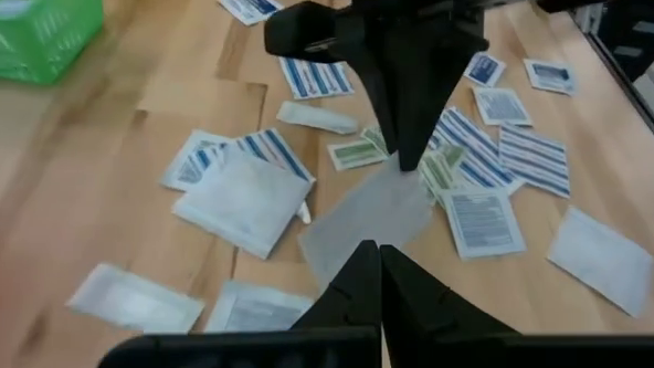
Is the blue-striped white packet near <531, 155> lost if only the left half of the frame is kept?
yes

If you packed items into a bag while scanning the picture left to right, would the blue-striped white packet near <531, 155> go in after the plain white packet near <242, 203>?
yes

